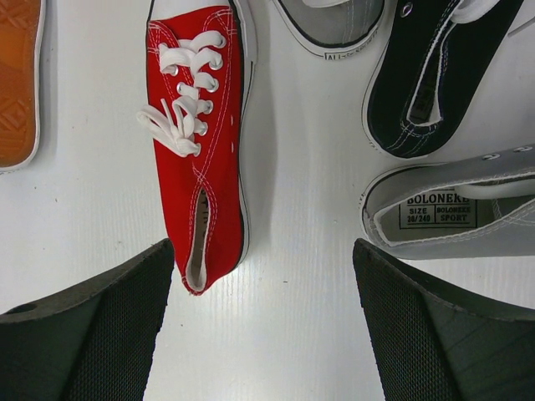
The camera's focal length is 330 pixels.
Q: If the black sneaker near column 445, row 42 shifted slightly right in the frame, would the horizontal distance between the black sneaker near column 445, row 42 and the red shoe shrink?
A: no
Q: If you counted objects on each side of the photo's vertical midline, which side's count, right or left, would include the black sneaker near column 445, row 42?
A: right
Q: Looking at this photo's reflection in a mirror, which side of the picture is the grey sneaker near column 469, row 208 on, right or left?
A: left
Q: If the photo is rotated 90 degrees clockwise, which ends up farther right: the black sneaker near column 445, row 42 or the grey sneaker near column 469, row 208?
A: the black sneaker
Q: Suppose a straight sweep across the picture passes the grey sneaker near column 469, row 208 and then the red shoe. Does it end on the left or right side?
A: left
